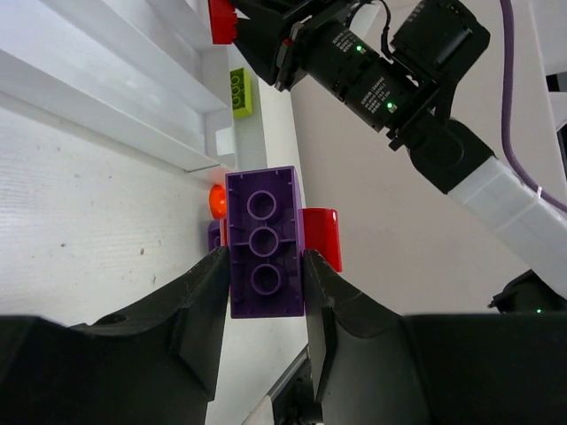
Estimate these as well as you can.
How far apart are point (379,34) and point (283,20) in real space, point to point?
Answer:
0.624 metres
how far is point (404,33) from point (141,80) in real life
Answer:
0.235 metres
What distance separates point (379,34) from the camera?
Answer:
0.820 metres
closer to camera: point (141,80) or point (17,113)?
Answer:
point (17,113)
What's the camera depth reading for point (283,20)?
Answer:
0.303 metres
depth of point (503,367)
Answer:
0.031 metres
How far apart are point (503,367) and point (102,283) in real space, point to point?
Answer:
0.261 metres
